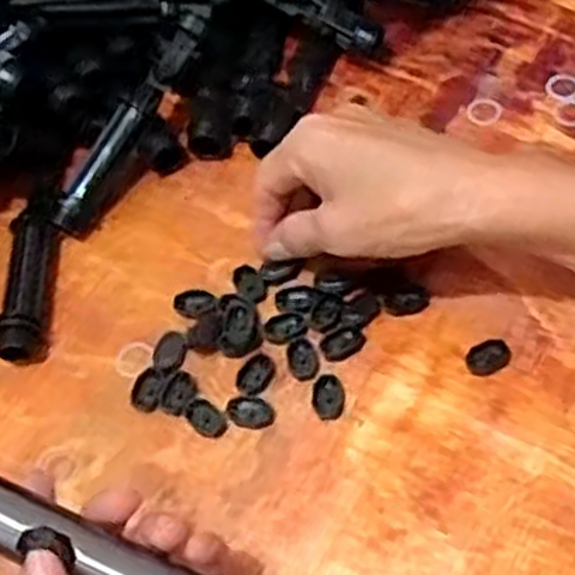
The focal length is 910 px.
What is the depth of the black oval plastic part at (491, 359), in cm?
44.5
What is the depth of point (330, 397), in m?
0.439
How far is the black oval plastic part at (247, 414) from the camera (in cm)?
44.0
